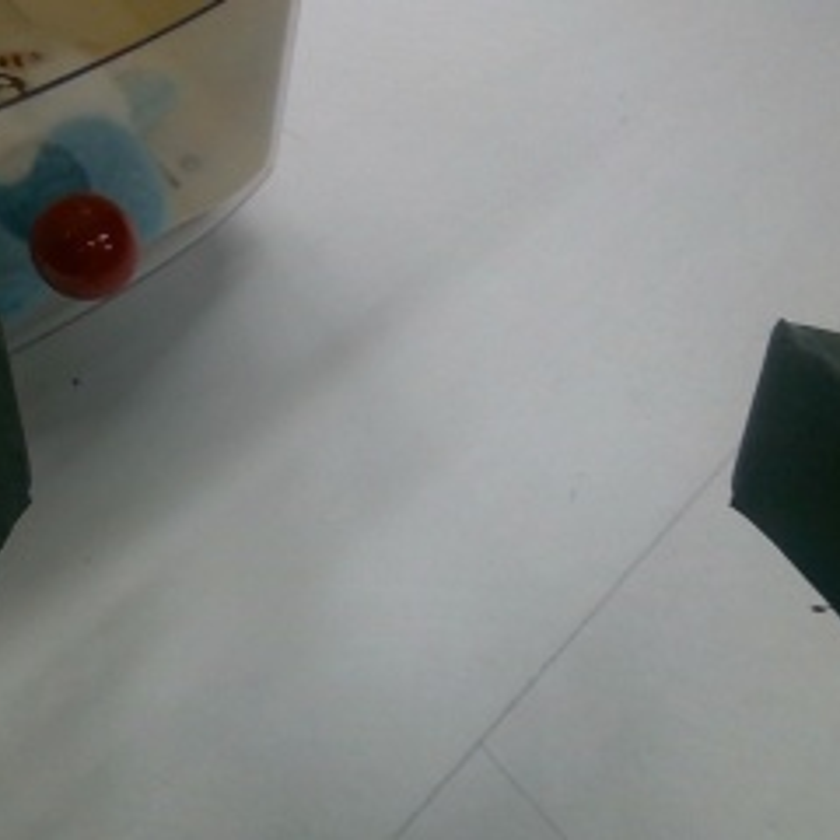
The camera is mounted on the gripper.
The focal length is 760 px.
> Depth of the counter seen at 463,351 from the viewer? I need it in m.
Roughly 0.195 m.
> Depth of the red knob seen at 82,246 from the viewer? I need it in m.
Roughly 0.121 m.
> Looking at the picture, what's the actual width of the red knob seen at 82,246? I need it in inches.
Looks like 0.7 in.
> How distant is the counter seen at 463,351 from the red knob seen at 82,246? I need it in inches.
I'd say 4.2 in.
